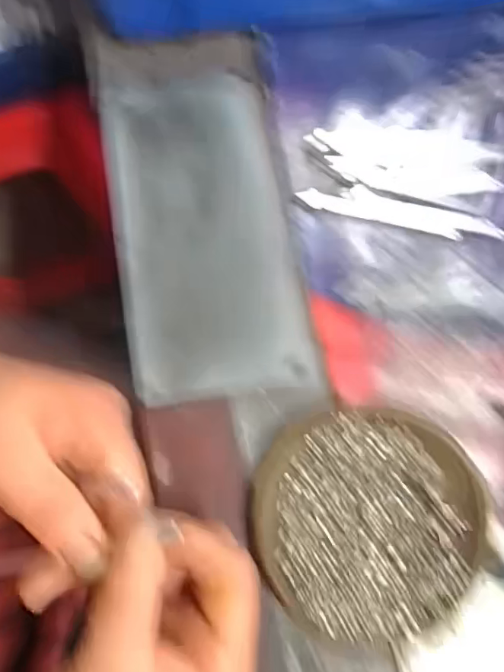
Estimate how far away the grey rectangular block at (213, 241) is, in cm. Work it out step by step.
Edge pixels: (191, 80), (230, 397)
True size: about 18.8 cm
Size in the image = sqrt((230 - 191)^2 + (397 - 80)^2) = 319 px
Focal length: about 470 px
Distance from the camera = focal length * true size / size in the image = 470 * 18.8 / 319 = 27.7 cm
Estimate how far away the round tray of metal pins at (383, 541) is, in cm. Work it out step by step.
Edge pixels: (248, 527), (488, 527)
True size: about 12.3 cm
Size in the image = 488 - 248 = 240 px
Distance from the camera = focal length * true size / size in the image = 470 * 12.3 / 240 = 24.1 cm
